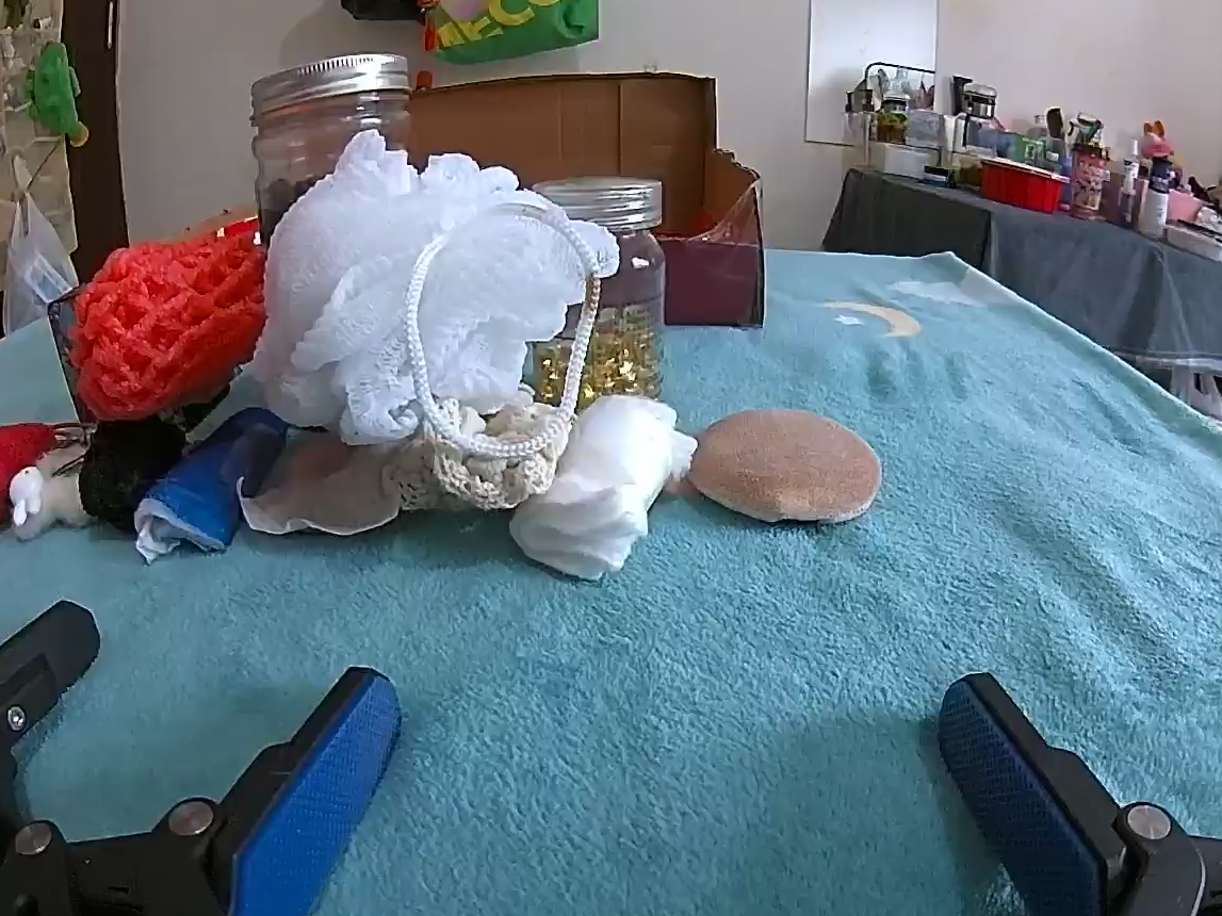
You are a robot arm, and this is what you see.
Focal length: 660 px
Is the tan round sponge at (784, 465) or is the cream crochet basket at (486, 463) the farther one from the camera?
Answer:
tan round sponge
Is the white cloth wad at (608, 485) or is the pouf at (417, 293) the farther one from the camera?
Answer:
white cloth wad
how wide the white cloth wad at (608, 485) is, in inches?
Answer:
1
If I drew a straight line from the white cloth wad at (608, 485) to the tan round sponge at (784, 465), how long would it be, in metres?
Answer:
0.05
